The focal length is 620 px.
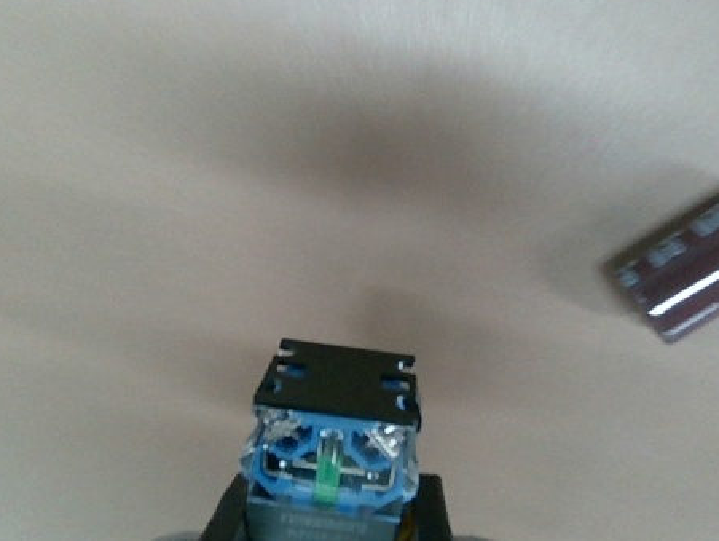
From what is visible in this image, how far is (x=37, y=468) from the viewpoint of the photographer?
10.23 inches

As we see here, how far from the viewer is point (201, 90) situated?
20.4 centimetres

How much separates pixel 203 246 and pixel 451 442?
11.9cm

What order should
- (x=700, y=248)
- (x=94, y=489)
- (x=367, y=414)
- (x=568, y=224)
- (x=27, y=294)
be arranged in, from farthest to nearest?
(x=94, y=489), (x=27, y=294), (x=568, y=224), (x=700, y=248), (x=367, y=414)

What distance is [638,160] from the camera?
0.20 metres

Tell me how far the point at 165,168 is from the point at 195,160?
1.1cm

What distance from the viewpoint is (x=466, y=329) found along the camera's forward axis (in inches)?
8.67

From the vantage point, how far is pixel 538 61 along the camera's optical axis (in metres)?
0.19

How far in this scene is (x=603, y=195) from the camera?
20.0 cm

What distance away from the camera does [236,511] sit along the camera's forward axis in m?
0.14

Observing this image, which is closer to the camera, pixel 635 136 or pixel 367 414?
pixel 367 414

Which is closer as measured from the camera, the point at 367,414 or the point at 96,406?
the point at 367,414

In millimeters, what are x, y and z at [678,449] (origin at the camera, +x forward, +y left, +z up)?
(226, -121, -68)

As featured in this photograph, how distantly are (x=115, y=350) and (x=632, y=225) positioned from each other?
193 millimetres

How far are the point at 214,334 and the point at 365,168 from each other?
84mm

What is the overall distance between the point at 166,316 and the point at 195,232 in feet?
0.12

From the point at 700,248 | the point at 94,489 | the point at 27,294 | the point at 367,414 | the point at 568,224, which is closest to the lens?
the point at 367,414

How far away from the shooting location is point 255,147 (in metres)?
0.21

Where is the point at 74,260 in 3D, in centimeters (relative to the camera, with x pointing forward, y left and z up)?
(22.8, 10.4, 0.3)

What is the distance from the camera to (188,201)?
0.22 metres

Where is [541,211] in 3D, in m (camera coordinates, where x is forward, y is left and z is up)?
(0.204, -0.061, 0.020)

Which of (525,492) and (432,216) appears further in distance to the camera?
(525,492)

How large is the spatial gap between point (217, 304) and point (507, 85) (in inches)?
4.95
